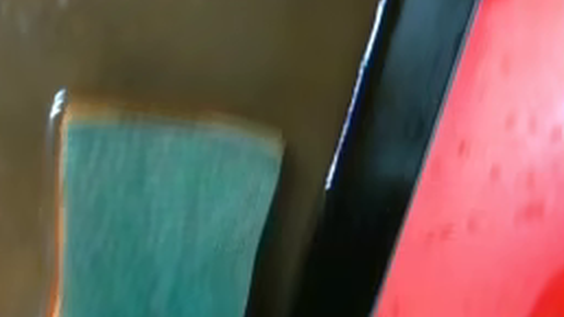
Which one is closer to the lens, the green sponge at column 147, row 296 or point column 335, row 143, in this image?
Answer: the green sponge at column 147, row 296
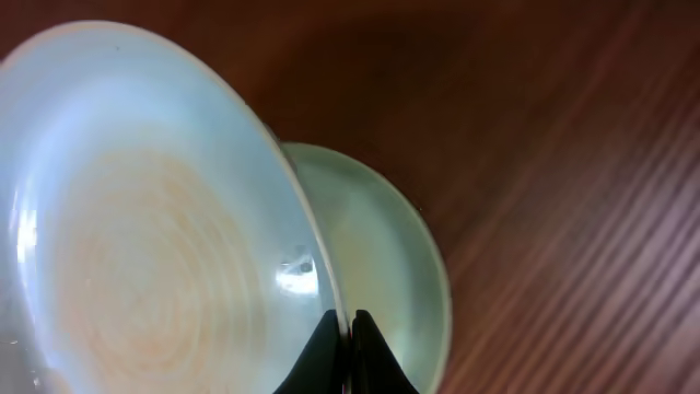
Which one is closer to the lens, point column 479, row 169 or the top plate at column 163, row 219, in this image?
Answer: the top plate at column 163, row 219
